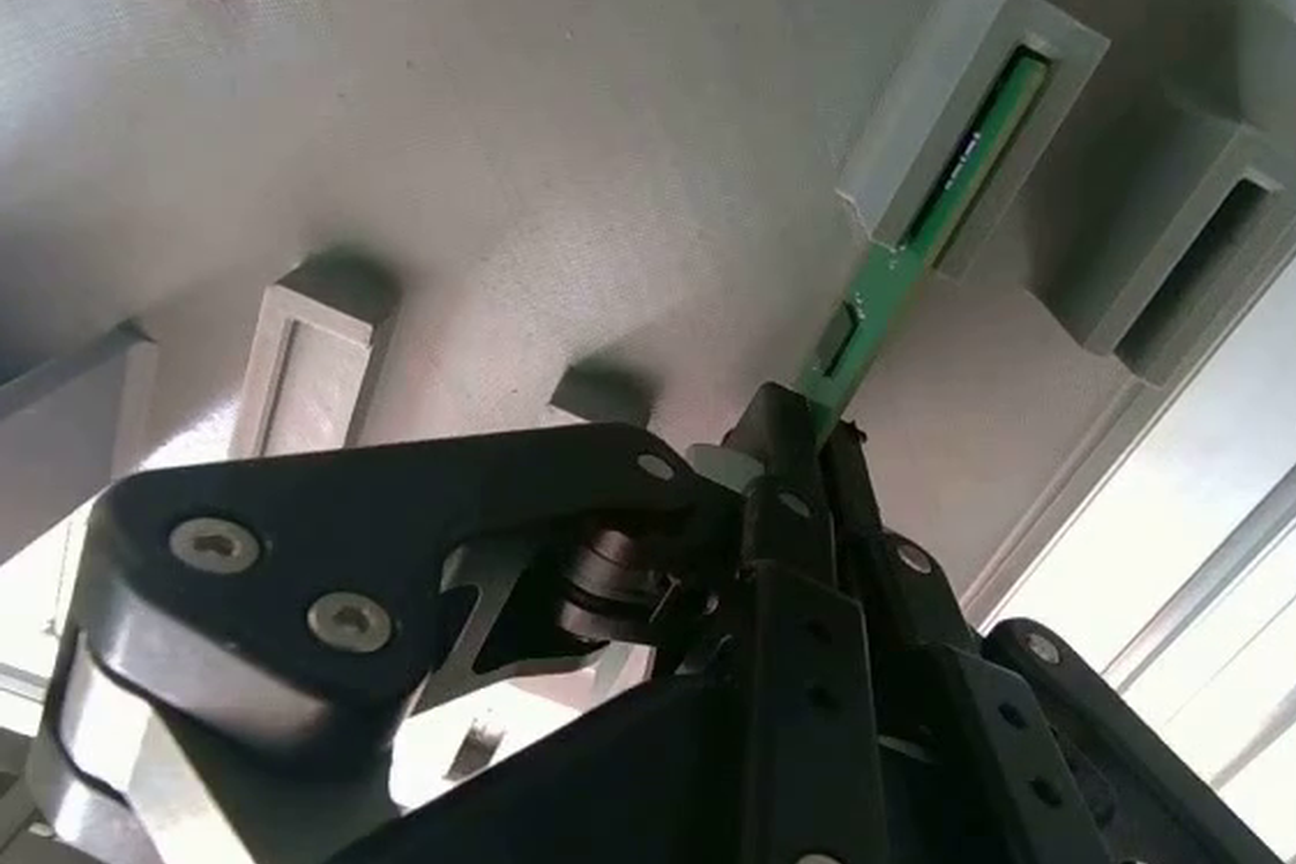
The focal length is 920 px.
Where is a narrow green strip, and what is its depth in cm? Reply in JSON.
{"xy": [881, 289], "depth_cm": 14.0}
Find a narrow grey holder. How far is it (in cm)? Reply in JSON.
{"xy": [978, 24], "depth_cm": 11.7}
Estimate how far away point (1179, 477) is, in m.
0.18
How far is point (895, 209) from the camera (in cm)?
12.7
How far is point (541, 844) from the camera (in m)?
0.07
